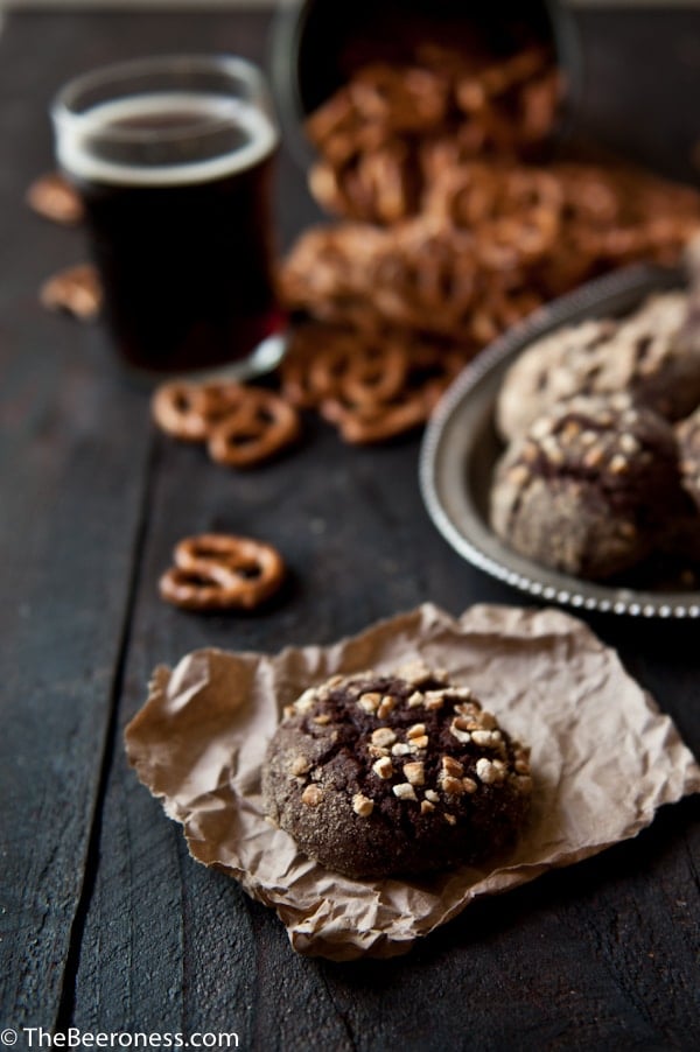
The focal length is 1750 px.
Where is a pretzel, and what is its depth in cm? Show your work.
Position in the image: (222, 573)
Edges: (160, 579), (284, 567)
Apparent span = sqrt((284 - 160)**2 + (579 - 567)**2) = 125 px
Actual span ~ 4.0 cm
Depth = focal length * actual span / apparent span = 1750 * 4.0 / 125 = 56.0 cm
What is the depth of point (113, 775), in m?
0.50
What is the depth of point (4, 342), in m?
0.69
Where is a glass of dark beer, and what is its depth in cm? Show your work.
Position in the image: (177, 209)
Edges: (149, 60), (210, 367)
Apparent span = sqrt((210 - 149)**2 + (367 - 60)**2) = 313 px
Actual span ~ 11.1 cm
Depth = focal length * actual span / apparent span = 1750 * 11.1 / 313 = 62.1 cm
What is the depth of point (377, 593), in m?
0.56
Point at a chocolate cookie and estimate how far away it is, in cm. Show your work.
Position in the image: (396, 776)
Edges: (265, 764), (531, 785)
Apparent span = sqrt((531 - 265)**2 + (785 - 764)**2) = 267 px
Actual span ~ 7.2 cm
Depth = focal length * actual span / apparent span = 1750 * 7.2 / 267 = 47.2 cm
